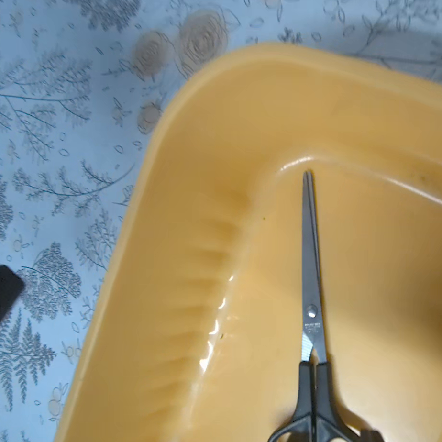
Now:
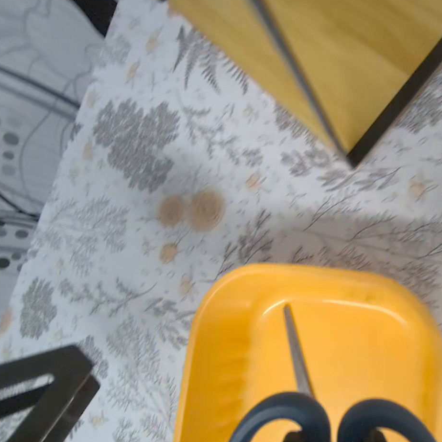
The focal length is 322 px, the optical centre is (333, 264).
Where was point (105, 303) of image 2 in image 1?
[71, 197]
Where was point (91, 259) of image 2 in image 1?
[48, 138]
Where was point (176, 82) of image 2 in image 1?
out of view
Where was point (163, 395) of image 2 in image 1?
hidden
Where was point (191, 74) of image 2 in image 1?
out of view
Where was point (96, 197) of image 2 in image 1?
[48, 49]
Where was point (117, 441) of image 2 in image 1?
hidden
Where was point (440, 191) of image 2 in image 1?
out of view
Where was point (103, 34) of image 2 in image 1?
out of view
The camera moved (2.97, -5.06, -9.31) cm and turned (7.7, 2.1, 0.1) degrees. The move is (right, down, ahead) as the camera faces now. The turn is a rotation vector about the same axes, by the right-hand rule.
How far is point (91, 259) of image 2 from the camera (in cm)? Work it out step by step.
Same point in image 1: (48, 138)
Lens distortion: small, but non-square pixels can throw off triangulation
Estimated depth ≈ 33.7 cm
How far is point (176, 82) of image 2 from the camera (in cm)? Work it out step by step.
Same point in image 1: out of view, so can't triangulate
Estimated depth ≈ 33.4 cm
